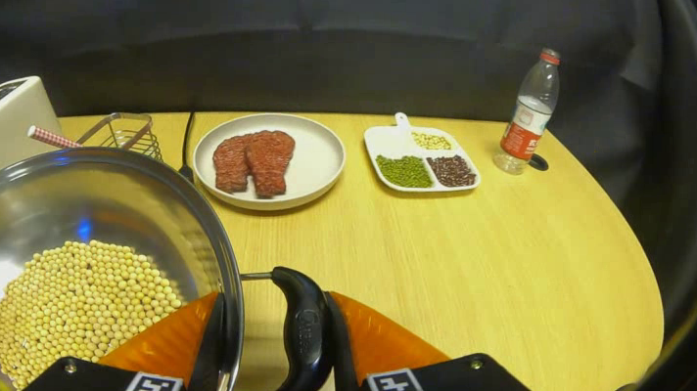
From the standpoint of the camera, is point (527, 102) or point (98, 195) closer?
point (98, 195)

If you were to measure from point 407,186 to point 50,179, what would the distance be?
1.275 ft

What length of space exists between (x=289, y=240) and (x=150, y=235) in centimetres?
16.3

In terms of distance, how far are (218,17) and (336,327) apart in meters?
0.49

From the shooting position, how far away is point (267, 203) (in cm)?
33.6

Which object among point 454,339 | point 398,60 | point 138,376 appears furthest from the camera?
point 398,60

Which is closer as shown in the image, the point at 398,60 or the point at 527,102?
the point at 527,102

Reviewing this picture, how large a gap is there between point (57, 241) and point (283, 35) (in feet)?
1.45

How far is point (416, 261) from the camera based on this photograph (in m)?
0.33

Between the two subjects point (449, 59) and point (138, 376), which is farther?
point (449, 59)

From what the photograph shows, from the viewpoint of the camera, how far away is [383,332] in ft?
0.36

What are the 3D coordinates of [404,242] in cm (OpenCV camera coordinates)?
(6.4, 6.0, 34.7)

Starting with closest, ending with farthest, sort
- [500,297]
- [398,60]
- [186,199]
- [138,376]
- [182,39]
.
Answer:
[138,376] < [186,199] < [500,297] < [182,39] < [398,60]

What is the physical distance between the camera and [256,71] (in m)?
0.47

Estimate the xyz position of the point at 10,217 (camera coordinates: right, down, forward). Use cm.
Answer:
(-26.7, 3.1, 14.4)

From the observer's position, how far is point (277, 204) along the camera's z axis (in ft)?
1.12

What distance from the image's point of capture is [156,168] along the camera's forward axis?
167 mm

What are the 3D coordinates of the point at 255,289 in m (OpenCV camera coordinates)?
(-0.083, 0.102, 0.275)

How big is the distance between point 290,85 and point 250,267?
0.35 metres

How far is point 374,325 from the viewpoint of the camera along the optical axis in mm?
115

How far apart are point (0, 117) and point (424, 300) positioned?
536 mm

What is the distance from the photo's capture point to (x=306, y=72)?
0.48m

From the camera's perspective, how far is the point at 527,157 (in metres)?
0.45
